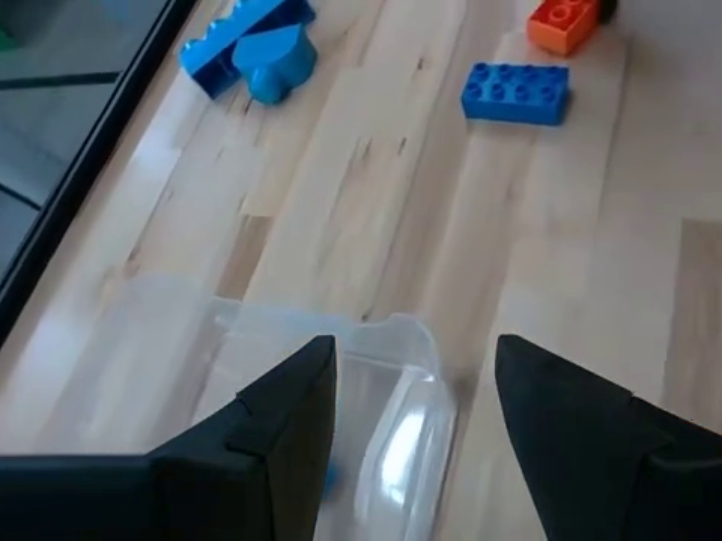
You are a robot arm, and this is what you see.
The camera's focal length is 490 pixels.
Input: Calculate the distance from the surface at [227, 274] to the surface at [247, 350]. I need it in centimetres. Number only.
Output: 6.6
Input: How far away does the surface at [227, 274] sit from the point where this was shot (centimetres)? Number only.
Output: 36.4
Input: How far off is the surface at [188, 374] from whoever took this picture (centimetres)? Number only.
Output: 33.9
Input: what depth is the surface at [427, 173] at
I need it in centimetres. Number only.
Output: 33.6
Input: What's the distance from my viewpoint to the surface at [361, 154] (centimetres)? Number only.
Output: 36.5
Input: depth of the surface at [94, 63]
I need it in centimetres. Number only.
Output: 232.1
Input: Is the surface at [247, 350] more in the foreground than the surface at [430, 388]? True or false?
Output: false
